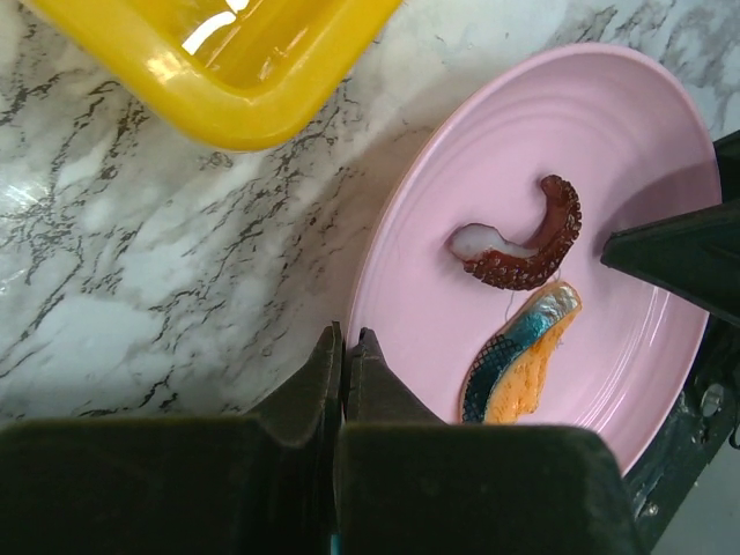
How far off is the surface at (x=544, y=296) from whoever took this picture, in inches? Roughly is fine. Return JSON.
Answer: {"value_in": 7}
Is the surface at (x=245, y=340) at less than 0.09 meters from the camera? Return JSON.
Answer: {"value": false}
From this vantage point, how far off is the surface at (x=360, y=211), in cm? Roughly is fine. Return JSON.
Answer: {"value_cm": 18}
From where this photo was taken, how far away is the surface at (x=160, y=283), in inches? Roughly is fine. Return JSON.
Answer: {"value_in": 6}
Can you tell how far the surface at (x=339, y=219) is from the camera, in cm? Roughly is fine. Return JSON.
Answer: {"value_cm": 17}
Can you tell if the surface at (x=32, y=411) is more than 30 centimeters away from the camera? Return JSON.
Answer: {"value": false}
